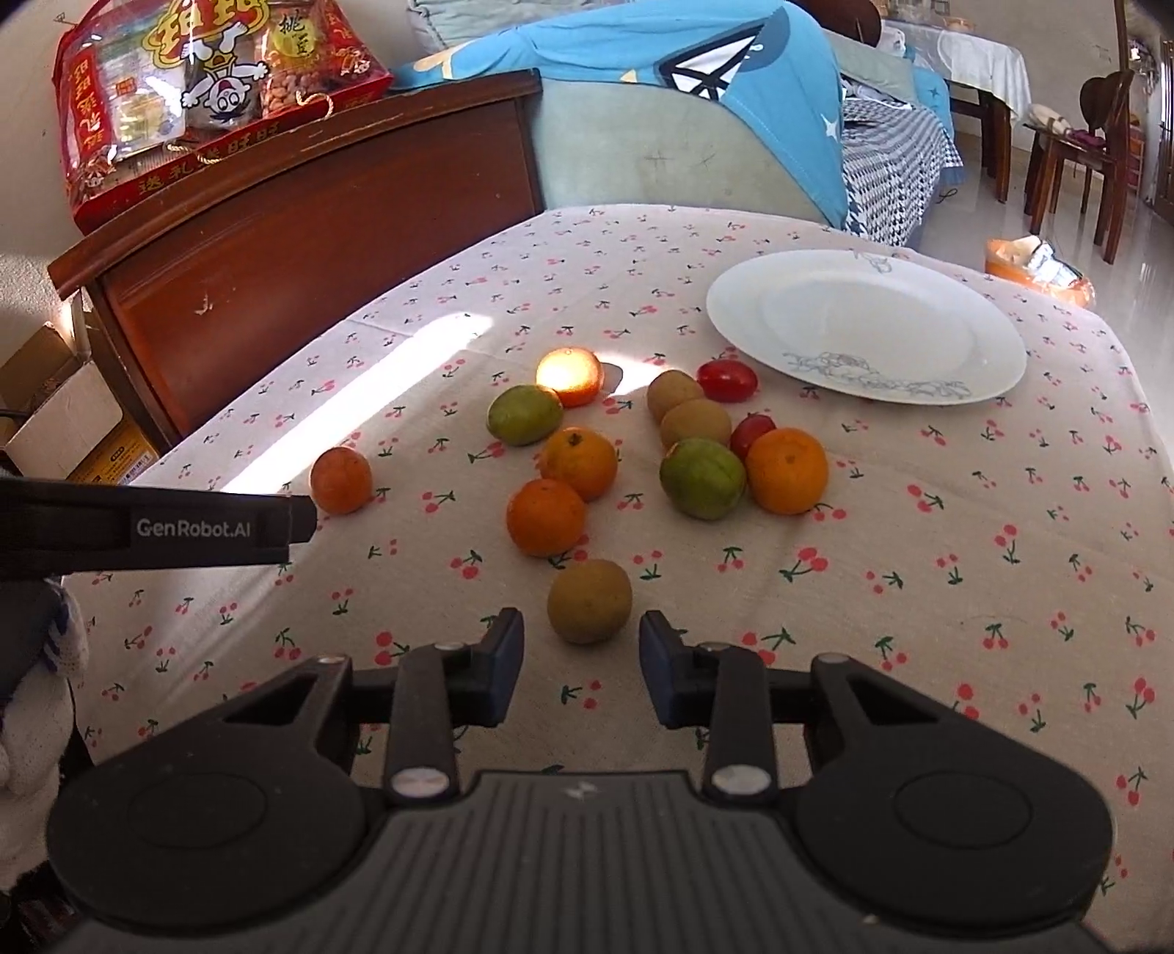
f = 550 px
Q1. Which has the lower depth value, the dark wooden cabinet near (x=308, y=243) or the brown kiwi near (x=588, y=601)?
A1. The brown kiwi.

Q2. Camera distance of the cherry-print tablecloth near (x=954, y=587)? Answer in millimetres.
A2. Around 166 millimetres.

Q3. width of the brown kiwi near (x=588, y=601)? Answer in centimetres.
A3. Around 2.8 centimetres.

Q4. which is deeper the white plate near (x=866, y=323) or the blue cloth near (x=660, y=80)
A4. The blue cloth.

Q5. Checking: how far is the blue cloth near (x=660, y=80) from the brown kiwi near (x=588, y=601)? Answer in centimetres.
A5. Around 47.4 centimetres.

